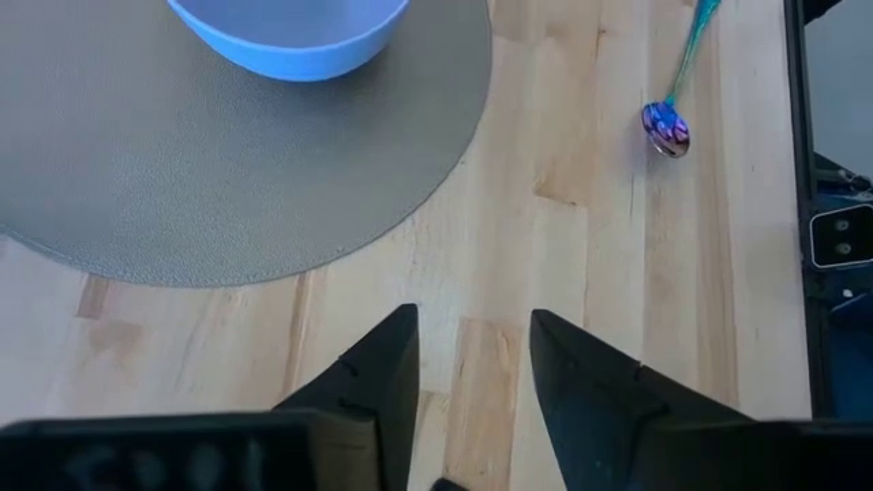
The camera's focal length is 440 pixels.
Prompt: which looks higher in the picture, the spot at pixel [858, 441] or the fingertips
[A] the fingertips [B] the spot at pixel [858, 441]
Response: [A]

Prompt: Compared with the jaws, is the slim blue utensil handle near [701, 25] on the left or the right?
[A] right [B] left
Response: [A]

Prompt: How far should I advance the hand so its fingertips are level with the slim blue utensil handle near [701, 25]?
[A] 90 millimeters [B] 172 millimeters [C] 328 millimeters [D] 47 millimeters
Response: [C]

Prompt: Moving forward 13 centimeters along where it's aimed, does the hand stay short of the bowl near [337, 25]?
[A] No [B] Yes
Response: [B]

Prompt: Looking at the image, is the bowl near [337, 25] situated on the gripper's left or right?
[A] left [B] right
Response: [A]

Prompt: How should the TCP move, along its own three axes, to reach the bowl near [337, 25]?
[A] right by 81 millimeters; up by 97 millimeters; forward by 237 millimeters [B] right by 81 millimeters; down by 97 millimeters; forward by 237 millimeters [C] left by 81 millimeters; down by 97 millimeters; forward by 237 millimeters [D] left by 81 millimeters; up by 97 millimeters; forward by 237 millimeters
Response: [D]

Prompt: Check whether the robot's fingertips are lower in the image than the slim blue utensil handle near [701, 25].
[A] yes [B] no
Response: [A]

